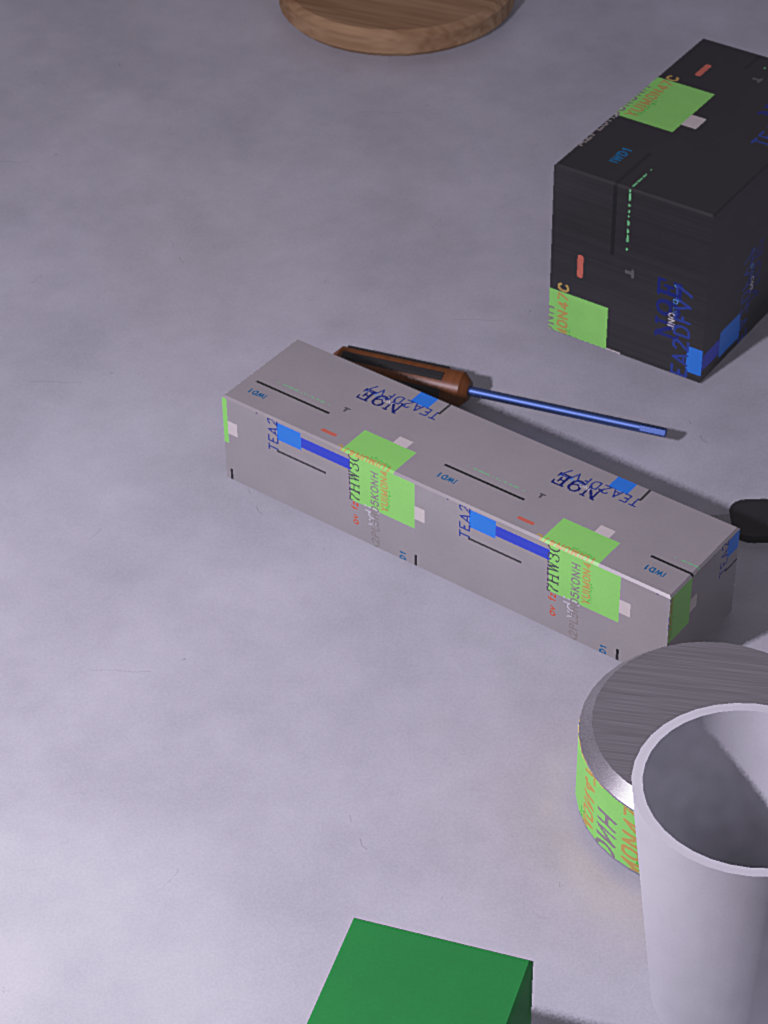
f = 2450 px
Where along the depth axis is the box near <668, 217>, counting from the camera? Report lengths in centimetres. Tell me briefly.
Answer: The distance from the camera to the box near <668, 217> is 92.5 cm.
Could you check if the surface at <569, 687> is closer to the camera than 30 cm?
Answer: no
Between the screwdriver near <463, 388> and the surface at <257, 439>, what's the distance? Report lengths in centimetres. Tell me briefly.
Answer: The distance from the screwdriver near <463, 388> to the surface at <257, 439> is 9.3 cm.
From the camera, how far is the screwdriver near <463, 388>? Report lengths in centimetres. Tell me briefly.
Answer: From the viewpoint of this photo, the screwdriver near <463, 388> is 94.3 cm away.
